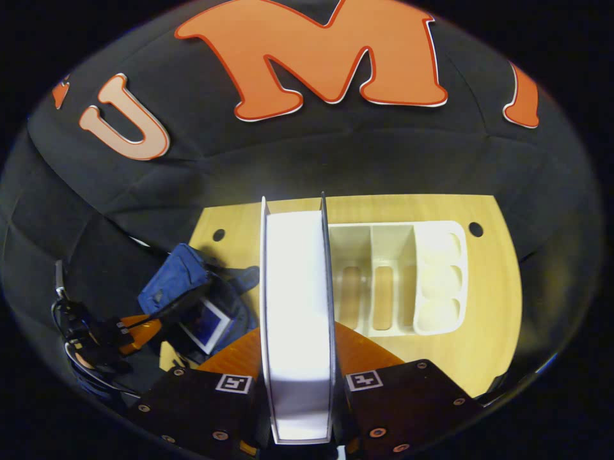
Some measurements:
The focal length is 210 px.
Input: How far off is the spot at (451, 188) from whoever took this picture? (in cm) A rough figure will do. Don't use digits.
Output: Forty-eight centimetres.
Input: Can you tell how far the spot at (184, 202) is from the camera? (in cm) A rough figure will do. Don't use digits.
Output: Sixty-eight centimetres.
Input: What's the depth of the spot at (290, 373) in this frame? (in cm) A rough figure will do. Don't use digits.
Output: Nine centimetres.
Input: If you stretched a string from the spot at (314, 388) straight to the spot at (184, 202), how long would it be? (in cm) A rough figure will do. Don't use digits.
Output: Eighty centimetres.
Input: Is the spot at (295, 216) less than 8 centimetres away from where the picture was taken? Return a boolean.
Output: False
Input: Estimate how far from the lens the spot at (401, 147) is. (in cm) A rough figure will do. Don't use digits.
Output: Thirty-five centimetres.
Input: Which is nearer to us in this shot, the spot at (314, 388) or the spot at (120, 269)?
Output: The spot at (314, 388).
